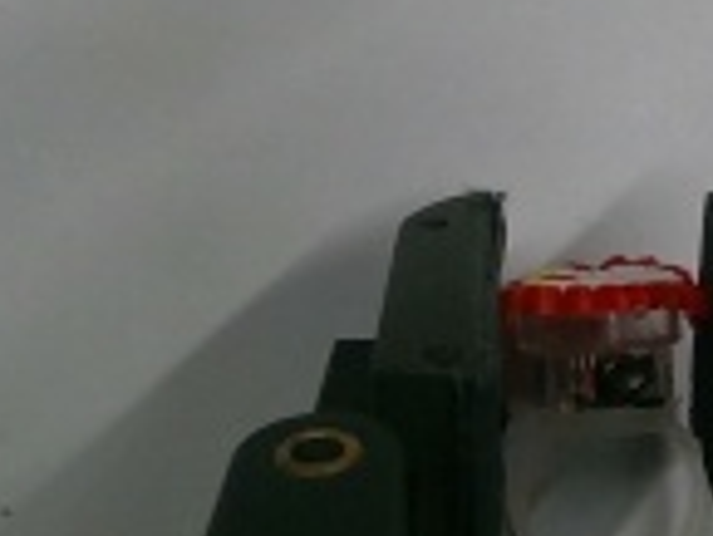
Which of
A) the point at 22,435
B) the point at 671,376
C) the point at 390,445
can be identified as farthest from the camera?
the point at 22,435

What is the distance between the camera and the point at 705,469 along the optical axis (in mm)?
98

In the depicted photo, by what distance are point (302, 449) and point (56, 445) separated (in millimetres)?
49

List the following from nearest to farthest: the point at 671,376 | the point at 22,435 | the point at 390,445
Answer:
the point at 390,445 → the point at 671,376 → the point at 22,435

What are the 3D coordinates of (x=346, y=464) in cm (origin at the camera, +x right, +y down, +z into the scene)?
(0.0, 1.2, 7.0)

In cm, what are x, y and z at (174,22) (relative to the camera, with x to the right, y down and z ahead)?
(-2.0, -2.8, 12.5)

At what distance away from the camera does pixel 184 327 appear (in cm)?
11.7

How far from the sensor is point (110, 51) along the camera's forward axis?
124 mm

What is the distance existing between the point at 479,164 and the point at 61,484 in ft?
0.182

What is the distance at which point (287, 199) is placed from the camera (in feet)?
0.395

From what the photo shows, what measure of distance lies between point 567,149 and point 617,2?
2.1 centimetres

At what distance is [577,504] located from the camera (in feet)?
0.356

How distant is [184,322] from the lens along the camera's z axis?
117mm

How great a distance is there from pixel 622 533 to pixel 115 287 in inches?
2.34

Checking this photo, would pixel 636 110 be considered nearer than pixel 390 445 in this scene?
No

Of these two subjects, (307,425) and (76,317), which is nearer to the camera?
(307,425)

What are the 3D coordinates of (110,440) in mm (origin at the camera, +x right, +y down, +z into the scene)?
(-24, 17, 114)

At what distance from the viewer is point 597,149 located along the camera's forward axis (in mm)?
123

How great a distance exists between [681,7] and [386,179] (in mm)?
44

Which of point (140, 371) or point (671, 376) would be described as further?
point (140, 371)

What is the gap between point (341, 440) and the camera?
72 mm

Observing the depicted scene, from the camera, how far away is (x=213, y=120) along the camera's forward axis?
0.122 m
